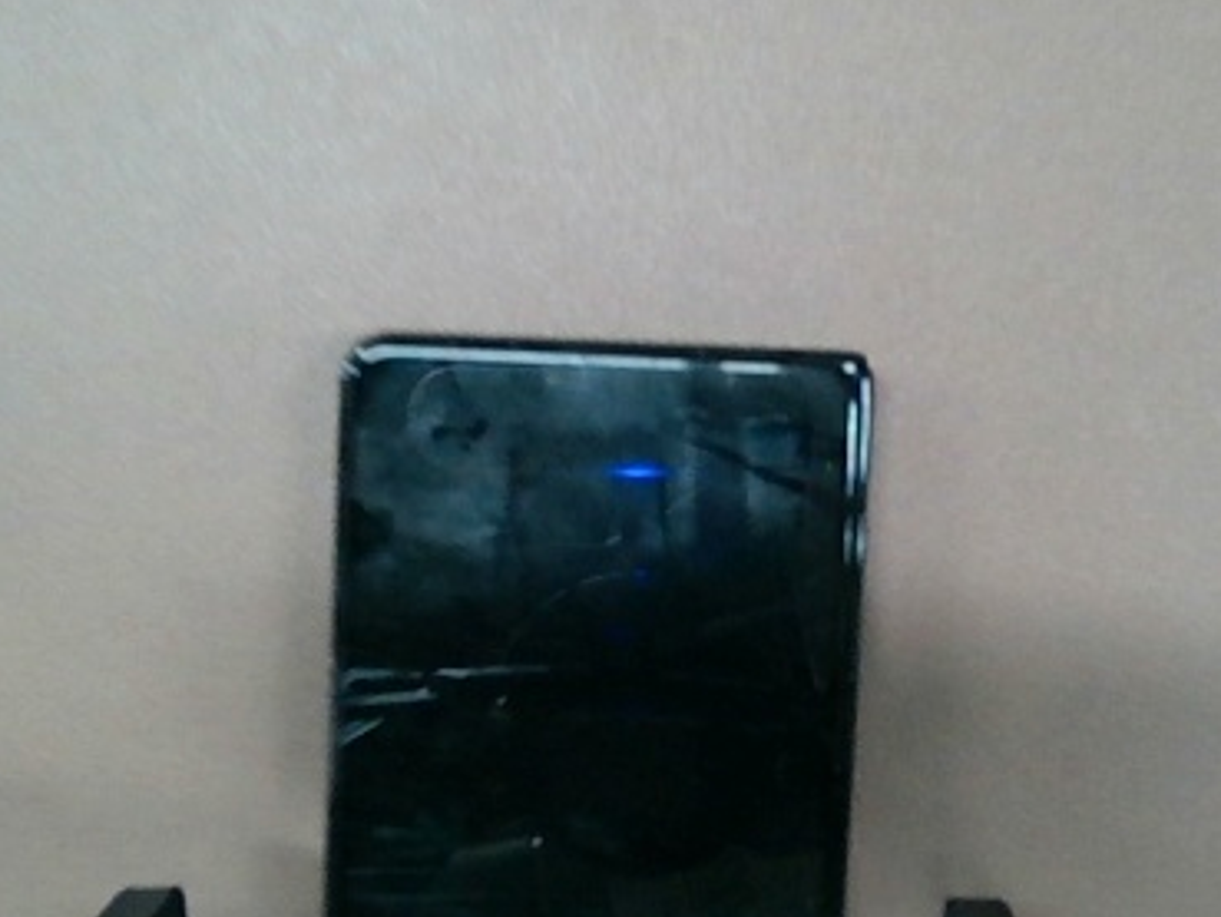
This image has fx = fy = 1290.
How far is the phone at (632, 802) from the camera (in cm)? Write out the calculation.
Actual size: about 7.1 cm
Edge pixels: (332, 793), (848, 810)
Apparent size = sqrt((848 - 332)^2 + (810 - 793)^2) = 516 px
Distance = focal length * actual size / apparent size = 1290 * 7.1 / 516 = 17.8 cm
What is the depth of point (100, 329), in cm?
18.3
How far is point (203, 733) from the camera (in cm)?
18.6
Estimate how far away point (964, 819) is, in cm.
18.8
